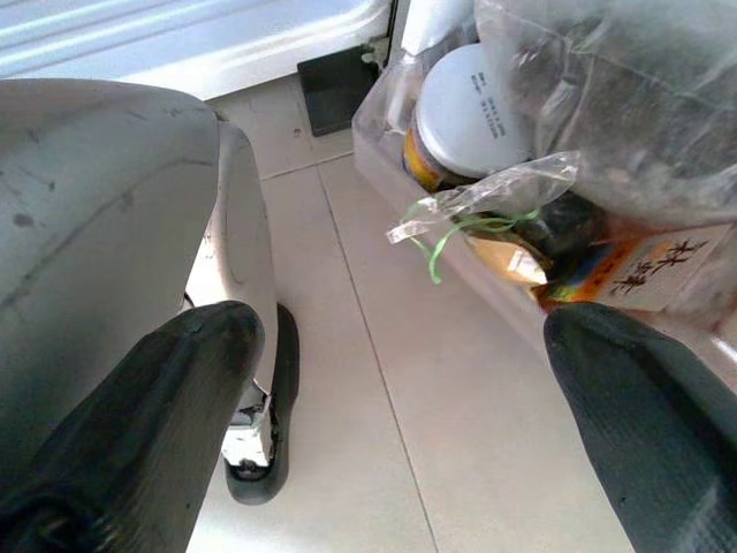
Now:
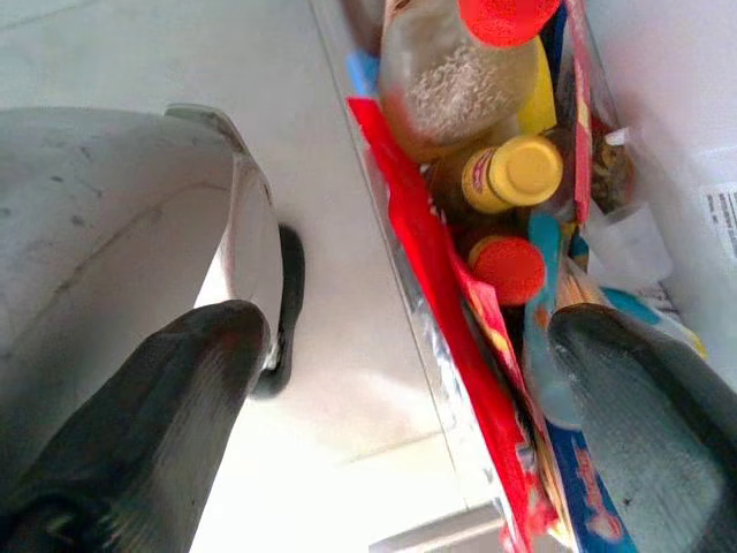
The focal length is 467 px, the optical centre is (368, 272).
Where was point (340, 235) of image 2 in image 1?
[358, 489]
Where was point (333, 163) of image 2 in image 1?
[352, 409]
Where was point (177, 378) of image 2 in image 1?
on the gripper
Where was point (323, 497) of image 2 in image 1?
out of view
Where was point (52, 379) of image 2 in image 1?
on the gripper
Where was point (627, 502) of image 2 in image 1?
on the gripper
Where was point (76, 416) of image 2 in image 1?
on the gripper
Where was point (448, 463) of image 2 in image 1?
out of view
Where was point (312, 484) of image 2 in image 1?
out of view
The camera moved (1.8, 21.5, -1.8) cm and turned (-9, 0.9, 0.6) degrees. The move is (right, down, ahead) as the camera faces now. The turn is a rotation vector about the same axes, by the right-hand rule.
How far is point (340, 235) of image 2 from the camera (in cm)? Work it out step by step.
Same point in image 1: (358, 489)
Lens distortion: small
Without the rotation = (358, 489) rotated by (9, -0.9, -0.6) degrees = (353, 405)
Disparity in y = 405 − 235 = 170 px
Pixels from centre = 405 − 272 = 133 px
Depth = (focal length × move down − pixels from centre × move ahead) / disparity = (467 × 21.5 − 133 × (-1.8)) / 170 = (10040.5 − (-239.4)) / 170 = 10279.9 / 170 = 60.5 cm
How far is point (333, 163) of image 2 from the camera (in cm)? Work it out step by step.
Same point in image 1: (352, 409)
Lens distortion: small
Without the rotation = (352, 409) rotated by (9, -0.9, -0.6) degrees = (346, 332)
Disparity in y = 332 − 163 = 169 px
Pixels from centre = 332 − 272 = 60 px
Depth = (focal length × move down − pixels from centre × move ahead) / disparity = (467 × 21.5 − 60 × (-1.8)) / 169 = (10040.5 − (-108)) / 169 = 10148.5 / 169 = 60.1 cm
